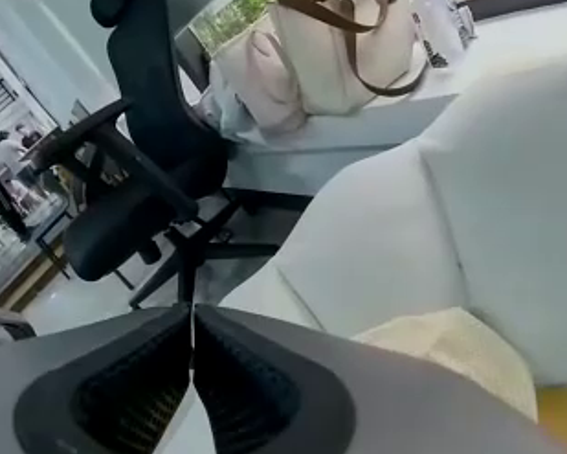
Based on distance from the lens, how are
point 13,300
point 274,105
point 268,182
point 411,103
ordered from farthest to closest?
point 13,300 > point 268,182 > point 274,105 > point 411,103

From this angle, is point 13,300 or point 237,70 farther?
point 13,300

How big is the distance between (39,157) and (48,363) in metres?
0.511

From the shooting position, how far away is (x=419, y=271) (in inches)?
13.87

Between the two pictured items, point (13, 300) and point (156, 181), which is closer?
point (156, 181)

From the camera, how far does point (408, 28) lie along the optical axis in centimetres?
48.6

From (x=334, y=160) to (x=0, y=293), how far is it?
10.444ft

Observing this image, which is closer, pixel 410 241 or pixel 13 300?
pixel 410 241

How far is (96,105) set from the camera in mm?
1539

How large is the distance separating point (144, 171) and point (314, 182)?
1.700 ft

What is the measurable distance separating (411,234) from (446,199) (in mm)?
62

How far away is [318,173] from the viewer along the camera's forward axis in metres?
0.830

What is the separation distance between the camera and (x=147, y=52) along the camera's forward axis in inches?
26.55

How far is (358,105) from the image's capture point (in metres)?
0.528

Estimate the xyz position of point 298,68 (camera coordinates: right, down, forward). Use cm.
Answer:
(4.6, -32.1, 52.8)

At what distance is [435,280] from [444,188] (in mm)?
112

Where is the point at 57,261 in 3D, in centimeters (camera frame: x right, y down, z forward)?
(-189.6, 39.6, 188.7)

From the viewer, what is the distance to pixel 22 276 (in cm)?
193.8

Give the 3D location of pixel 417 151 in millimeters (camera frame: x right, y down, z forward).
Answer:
(190, -96, 382)

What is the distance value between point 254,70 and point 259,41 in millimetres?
71

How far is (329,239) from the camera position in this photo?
1.317ft

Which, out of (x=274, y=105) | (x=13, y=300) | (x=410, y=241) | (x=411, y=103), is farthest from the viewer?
(x=13, y=300)

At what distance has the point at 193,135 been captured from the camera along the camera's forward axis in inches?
28.85
